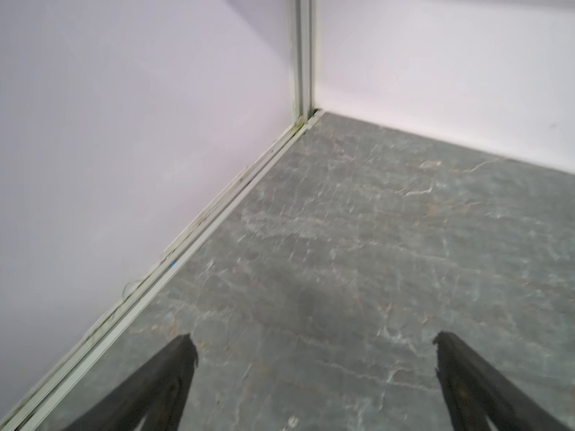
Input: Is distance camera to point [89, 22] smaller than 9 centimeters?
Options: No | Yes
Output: No
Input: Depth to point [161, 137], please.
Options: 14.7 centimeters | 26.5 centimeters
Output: 26.5 centimeters
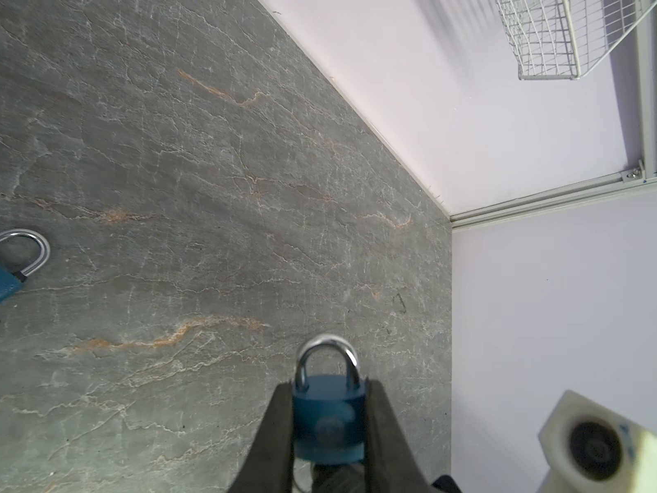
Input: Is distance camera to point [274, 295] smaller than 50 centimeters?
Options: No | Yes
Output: Yes
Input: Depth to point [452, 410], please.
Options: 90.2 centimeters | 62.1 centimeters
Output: 62.1 centimeters
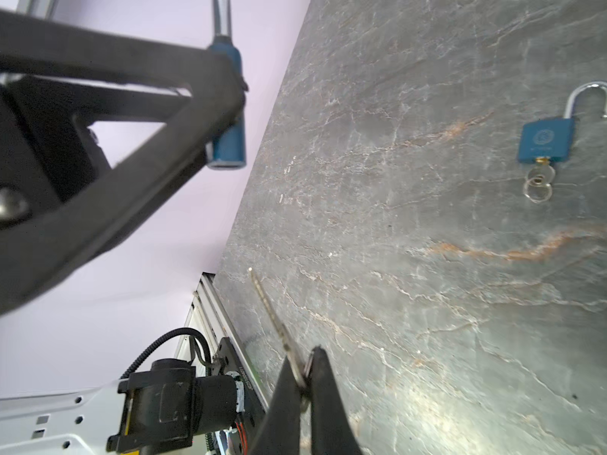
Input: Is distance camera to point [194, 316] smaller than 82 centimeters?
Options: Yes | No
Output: Yes
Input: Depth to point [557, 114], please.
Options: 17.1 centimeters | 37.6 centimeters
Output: 17.1 centimeters
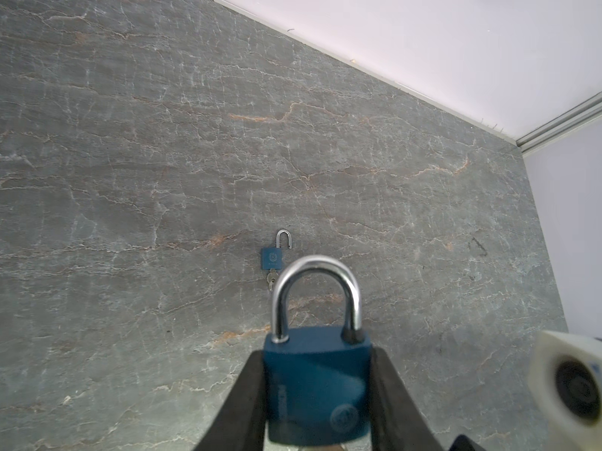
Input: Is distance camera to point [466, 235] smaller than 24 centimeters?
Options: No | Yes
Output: No
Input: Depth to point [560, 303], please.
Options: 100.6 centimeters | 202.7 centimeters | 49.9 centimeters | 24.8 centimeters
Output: 49.9 centimeters
